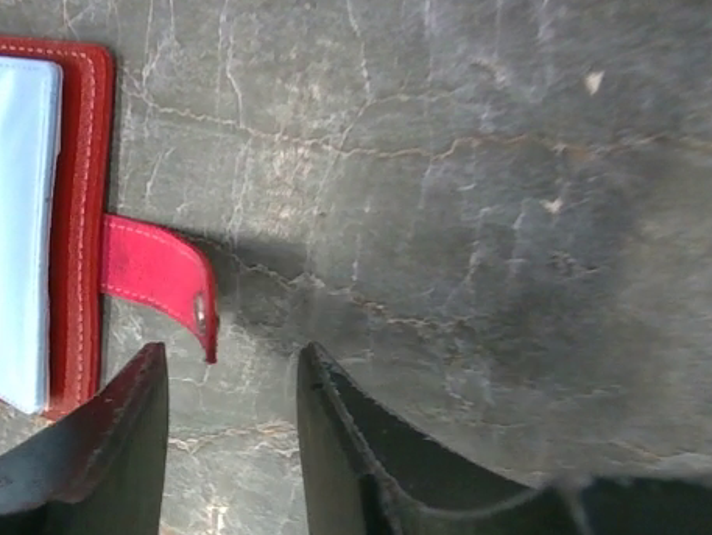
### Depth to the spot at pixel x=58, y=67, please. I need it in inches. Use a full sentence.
Looking through the camera, the spot at pixel x=58, y=67 is about 6.0 in away.

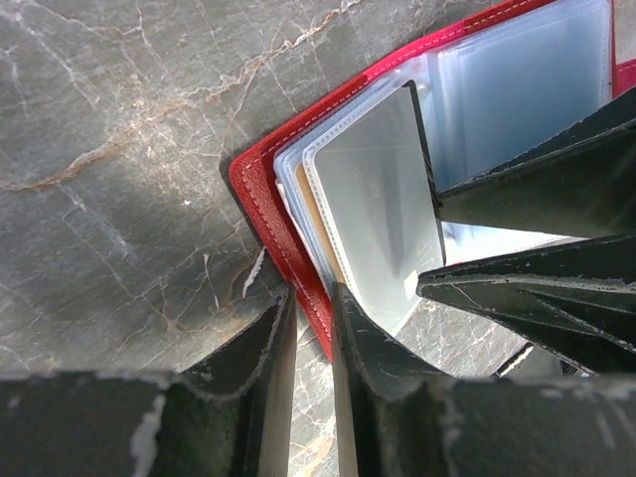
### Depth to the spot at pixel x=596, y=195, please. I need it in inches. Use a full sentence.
Looking through the camera, the spot at pixel x=596, y=195 is about 5.5 in away.

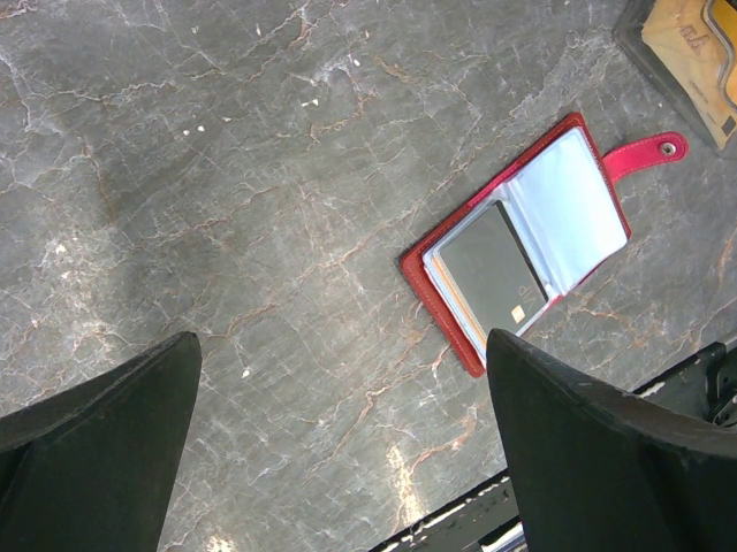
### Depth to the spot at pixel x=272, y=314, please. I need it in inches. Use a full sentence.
Looking through the camera, the spot at pixel x=272, y=314 is about 10.8 in away.

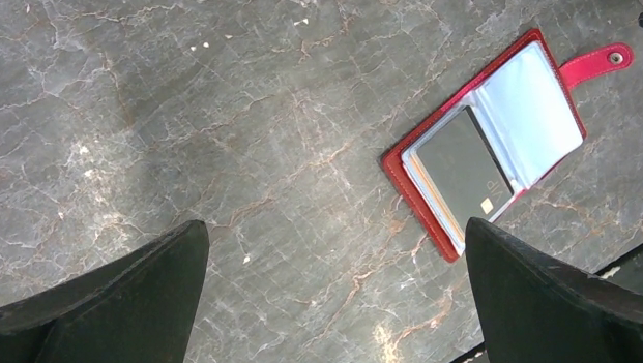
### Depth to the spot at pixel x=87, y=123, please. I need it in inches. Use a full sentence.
Looking through the camera, the spot at pixel x=87, y=123 is about 9.5 in away.

